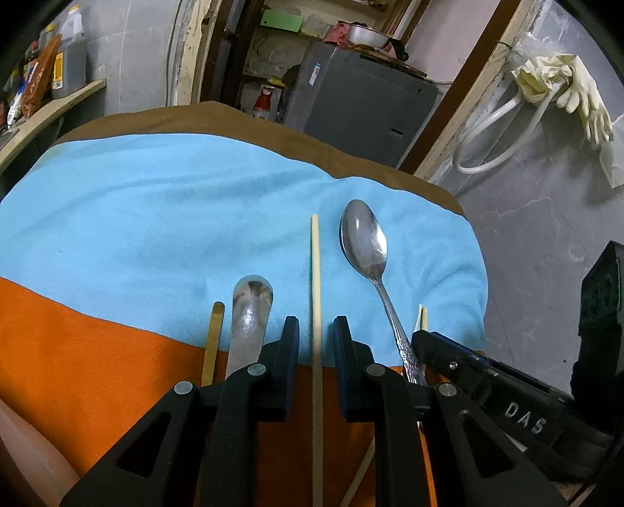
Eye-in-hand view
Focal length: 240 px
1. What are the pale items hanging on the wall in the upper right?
They look like a pair of pale rubber gloves.
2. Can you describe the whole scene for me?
A black gripper reaches over a soft surface with brown, light blue and orange bands, where a metal spoon, thin sticks and another shiny metal piece can be seen. Behind it are grey walls, a shelf with bottles on the left, and a wooden-framed opening with a dark grey box-like object inside.
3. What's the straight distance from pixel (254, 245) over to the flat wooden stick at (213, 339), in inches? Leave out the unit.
2.4
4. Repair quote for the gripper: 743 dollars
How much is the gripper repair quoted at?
743 dollars
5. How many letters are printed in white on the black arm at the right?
There are three letters.
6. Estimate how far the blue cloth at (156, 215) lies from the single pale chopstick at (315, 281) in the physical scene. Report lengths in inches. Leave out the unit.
4.1
